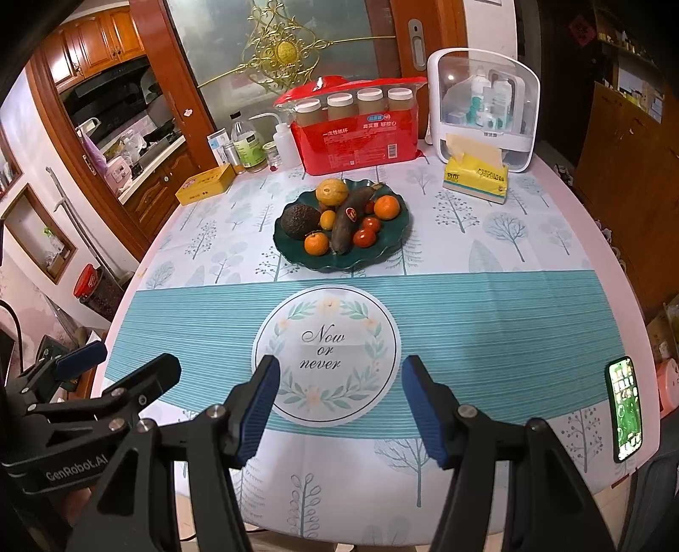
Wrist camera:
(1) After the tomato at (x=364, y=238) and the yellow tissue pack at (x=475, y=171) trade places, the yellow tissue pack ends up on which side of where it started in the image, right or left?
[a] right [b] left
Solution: b
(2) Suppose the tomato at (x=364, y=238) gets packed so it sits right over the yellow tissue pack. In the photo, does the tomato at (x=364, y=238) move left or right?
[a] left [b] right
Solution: b
